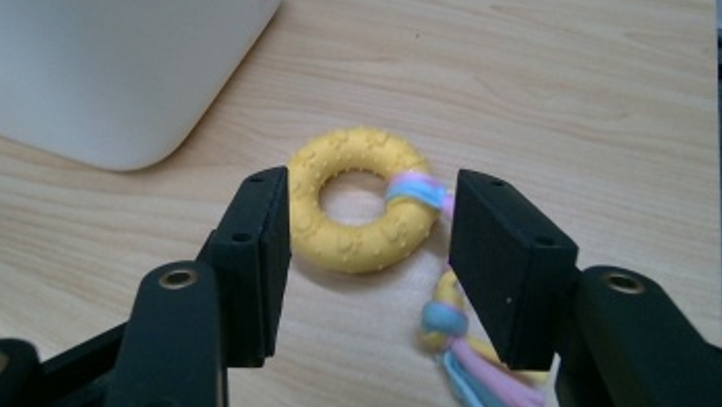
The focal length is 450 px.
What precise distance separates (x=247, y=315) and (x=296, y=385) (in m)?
0.106

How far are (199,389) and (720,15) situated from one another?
1461 millimetres

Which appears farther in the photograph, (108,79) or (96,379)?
(108,79)

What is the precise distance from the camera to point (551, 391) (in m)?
0.166

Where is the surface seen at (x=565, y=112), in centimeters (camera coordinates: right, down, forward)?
(10.3, -4.6, 23.2)

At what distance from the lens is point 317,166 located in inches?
7.70

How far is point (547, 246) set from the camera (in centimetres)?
7.4

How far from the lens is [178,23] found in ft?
0.590

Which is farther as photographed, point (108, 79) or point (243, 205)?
point (108, 79)

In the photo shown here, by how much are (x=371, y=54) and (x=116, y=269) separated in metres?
0.173

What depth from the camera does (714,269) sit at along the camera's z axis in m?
0.190

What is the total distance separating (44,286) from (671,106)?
31.0cm

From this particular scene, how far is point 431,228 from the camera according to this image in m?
0.200

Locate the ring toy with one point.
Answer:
(361,213)

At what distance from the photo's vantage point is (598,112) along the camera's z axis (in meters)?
0.231

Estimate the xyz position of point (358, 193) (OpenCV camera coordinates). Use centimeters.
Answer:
(-0.1, -0.5, 21.0)

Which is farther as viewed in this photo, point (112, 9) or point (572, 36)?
point (572, 36)

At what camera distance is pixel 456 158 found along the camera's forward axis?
219mm
